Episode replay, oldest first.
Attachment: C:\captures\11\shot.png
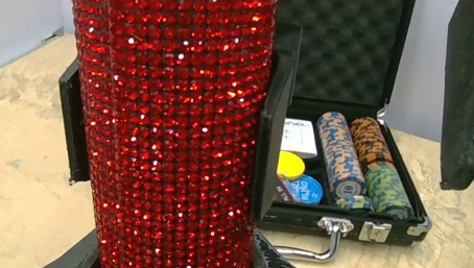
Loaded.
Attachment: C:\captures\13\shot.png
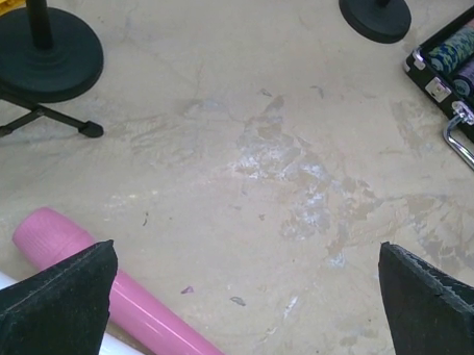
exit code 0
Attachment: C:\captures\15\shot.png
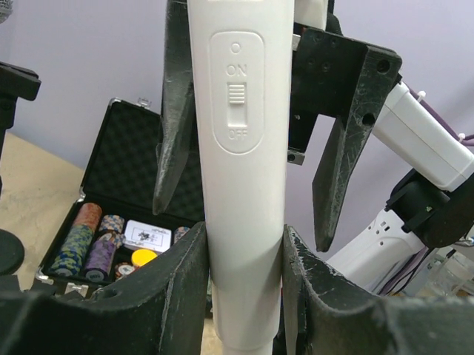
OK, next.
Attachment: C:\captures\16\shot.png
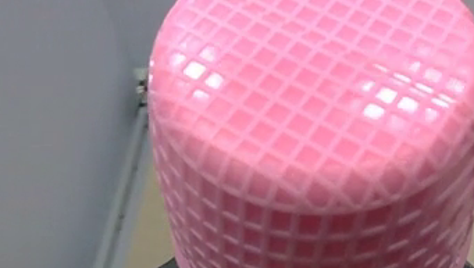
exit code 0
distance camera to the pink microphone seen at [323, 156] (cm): 6.5
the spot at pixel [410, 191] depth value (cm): 6.4
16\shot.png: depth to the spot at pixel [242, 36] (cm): 7.5
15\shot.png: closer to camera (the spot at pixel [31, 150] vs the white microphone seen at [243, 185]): white microphone seen at [243, 185]
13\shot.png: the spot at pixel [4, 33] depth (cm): 44.6
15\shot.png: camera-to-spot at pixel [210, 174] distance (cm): 11.4
